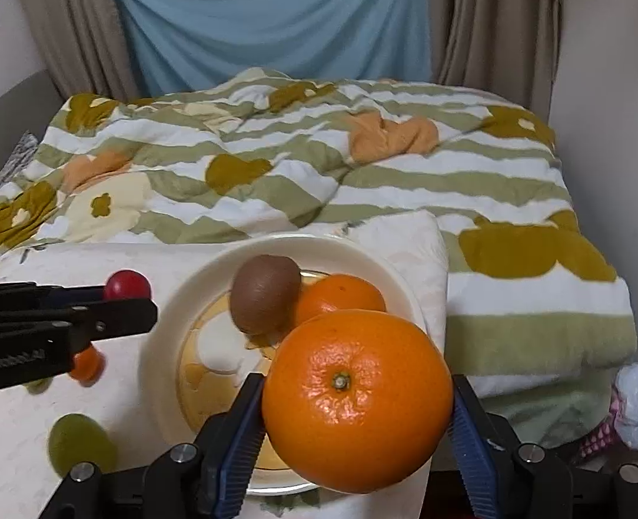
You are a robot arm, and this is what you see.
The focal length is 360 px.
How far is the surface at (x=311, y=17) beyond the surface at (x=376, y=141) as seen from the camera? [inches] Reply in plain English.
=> 17.0 in.
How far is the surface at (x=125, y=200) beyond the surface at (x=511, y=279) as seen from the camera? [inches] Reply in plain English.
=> 14.8 in.
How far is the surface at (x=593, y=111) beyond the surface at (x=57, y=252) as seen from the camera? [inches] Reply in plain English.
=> 10.9 in.
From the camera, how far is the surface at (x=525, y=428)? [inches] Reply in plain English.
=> I'd estimate 16.9 in.
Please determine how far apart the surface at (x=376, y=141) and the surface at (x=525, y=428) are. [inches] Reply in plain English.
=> Somewhere around 25.3 in.
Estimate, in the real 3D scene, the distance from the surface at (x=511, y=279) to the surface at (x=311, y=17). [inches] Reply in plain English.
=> About 51.2 in.
